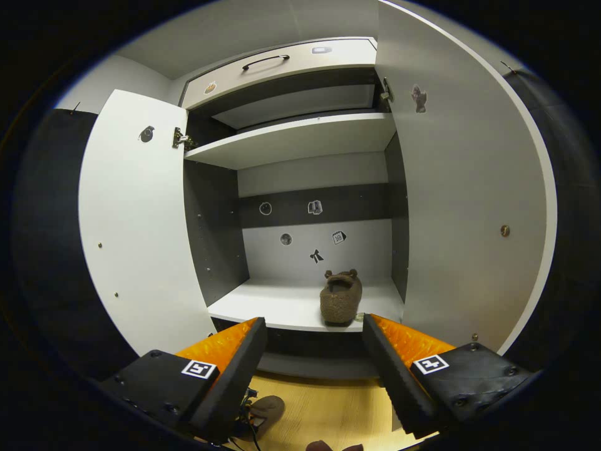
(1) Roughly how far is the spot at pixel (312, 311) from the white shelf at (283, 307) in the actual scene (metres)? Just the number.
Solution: 0.078
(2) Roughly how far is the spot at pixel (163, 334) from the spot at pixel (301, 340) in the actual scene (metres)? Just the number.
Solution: 0.421
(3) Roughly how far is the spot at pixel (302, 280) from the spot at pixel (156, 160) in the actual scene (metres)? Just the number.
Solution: 0.586
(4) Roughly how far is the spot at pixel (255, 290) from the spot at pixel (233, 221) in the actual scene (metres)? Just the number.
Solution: 0.268
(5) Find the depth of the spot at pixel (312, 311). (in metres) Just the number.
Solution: 0.442
